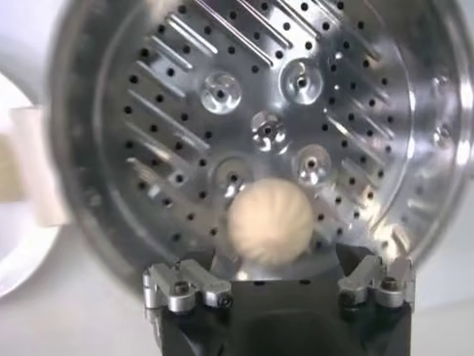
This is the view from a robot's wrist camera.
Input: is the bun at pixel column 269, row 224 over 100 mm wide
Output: No
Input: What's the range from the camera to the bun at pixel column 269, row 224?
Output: 9.9 in
